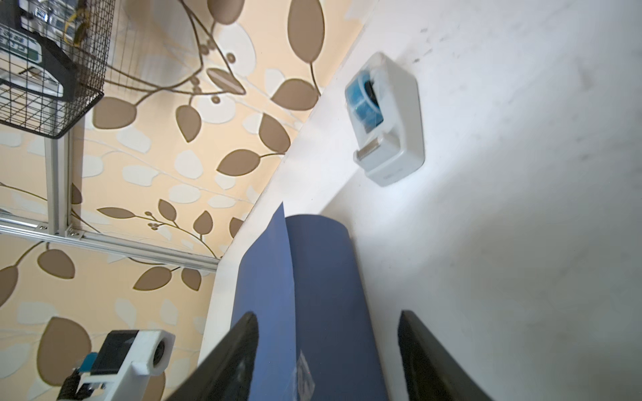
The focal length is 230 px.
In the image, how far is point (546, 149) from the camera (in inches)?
4.96

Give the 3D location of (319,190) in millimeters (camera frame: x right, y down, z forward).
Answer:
(-13, -6, 336)

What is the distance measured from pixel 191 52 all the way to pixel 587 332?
0.580m

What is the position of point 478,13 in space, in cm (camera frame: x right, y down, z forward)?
(13.1, -14.9, 19.7)

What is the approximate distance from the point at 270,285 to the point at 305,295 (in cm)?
3.9

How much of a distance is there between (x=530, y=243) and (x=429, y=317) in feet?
0.236

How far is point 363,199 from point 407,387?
0.555ft

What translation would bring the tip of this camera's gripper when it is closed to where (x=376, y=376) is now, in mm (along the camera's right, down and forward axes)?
(34, 66, 59)

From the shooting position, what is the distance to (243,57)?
0.438 metres

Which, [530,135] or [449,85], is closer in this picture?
[530,135]

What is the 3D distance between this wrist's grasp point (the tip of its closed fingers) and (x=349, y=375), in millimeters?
73

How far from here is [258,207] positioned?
1.924 ft

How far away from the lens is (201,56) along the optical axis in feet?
1.402

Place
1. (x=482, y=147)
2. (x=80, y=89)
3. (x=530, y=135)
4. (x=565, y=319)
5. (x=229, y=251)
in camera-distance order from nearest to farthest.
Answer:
(x=565, y=319)
(x=530, y=135)
(x=482, y=147)
(x=80, y=89)
(x=229, y=251)

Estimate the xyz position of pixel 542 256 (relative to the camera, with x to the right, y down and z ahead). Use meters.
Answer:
(0.108, 0.029, 0.113)

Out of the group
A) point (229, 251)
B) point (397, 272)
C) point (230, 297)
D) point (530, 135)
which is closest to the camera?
point (530, 135)

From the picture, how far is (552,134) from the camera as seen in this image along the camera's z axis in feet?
0.412

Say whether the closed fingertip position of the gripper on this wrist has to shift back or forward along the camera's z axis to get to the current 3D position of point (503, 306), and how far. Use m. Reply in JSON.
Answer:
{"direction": "forward", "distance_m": 0.025}

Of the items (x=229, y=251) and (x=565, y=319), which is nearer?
(x=565, y=319)

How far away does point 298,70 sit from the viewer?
1.528ft

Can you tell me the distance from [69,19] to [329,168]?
17.51 inches

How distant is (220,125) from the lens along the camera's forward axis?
516 millimetres

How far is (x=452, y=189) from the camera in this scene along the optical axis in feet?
0.539

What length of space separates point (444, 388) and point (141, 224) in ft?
2.799

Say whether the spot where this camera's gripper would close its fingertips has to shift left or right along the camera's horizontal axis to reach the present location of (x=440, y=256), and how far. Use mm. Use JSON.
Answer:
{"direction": "right", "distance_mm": 78}

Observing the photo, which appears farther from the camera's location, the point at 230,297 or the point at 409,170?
the point at 230,297
